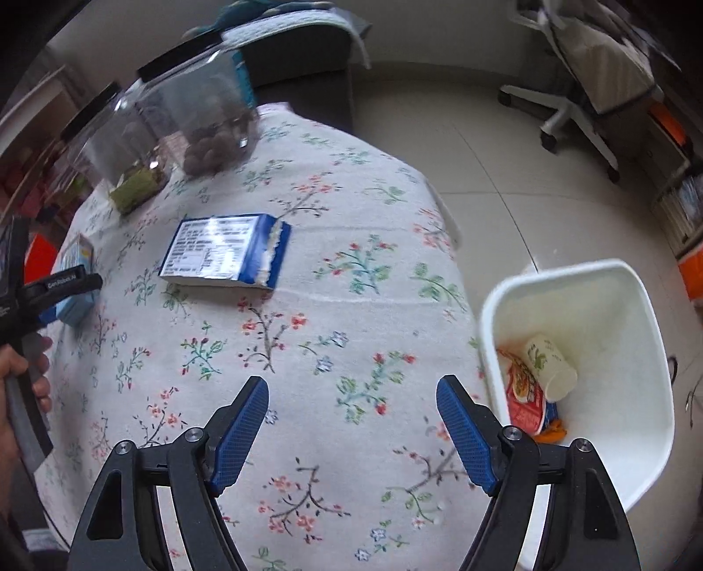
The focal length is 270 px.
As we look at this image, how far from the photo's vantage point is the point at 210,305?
0.181m

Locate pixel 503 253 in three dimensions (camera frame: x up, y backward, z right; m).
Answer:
(0.111, -0.476, 0.302)

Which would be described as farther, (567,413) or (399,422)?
(567,413)

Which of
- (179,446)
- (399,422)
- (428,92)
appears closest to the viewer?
(179,446)

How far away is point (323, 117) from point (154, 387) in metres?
0.584

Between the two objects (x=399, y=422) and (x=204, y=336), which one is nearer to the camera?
(x=399, y=422)

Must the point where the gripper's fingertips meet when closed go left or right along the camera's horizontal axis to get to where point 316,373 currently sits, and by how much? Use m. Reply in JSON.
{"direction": "left", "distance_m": 0.023}

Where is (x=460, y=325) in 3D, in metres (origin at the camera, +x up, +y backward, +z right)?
(-0.010, -0.160, 0.067)

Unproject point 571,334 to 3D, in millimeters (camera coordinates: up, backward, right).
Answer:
(-33, -263, 280)

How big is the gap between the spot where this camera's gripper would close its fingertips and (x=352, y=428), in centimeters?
3.4

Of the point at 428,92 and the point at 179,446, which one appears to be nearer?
the point at 179,446

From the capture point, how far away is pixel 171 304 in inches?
7.26

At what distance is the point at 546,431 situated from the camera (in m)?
0.288

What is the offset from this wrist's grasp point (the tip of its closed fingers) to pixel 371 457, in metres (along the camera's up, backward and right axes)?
(-0.047, -0.006, 0.009)

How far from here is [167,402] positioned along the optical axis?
0.155m

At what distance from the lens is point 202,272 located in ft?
0.563

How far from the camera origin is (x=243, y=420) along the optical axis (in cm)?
8.3

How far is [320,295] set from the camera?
17.5cm

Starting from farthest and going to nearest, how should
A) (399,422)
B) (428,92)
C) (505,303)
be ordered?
1. (428,92)
2. (505,303)
3. (399,422)

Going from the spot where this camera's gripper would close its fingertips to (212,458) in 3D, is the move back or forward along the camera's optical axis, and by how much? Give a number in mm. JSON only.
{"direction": "back", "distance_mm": 67}

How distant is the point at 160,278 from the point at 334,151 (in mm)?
208

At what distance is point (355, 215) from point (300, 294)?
2.93 inches

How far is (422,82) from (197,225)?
1159mm

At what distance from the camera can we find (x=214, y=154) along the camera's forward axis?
22.9cm

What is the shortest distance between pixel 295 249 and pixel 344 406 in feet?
0.373

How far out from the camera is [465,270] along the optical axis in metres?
0.469

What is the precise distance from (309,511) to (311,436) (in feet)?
0.157
